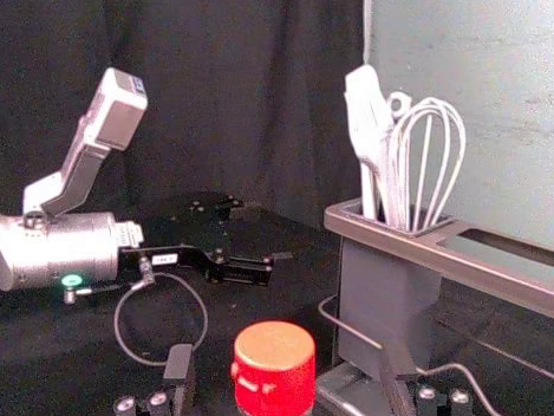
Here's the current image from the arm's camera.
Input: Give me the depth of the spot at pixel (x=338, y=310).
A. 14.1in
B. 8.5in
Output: A
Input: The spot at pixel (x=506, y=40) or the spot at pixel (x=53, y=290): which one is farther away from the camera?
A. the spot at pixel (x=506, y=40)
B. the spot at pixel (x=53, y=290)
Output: A
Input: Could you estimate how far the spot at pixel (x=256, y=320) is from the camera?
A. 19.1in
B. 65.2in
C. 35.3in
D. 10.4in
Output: A
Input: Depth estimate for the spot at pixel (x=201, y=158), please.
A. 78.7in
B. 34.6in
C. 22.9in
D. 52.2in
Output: B
